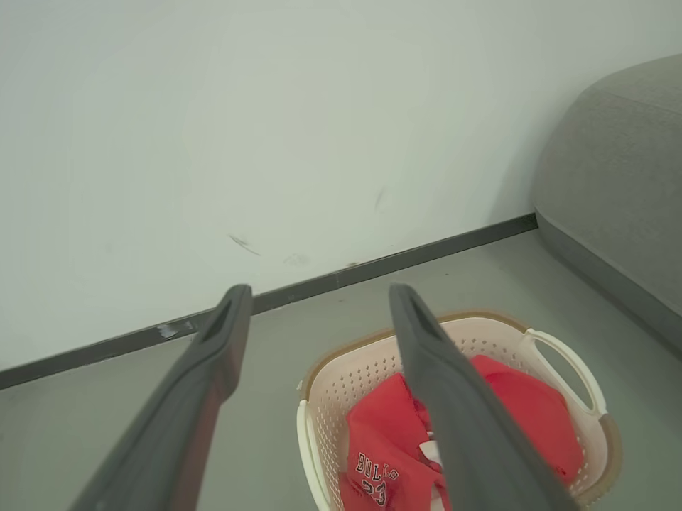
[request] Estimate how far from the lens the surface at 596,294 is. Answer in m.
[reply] 0.627 m
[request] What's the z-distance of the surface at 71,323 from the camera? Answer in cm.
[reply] 59.5 cm
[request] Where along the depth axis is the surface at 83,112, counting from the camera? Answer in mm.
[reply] 404 mm
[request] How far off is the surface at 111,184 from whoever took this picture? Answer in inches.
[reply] 18.5 in
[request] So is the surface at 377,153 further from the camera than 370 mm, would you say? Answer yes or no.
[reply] Yes
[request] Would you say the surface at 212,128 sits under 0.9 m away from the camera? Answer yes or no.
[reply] Yes
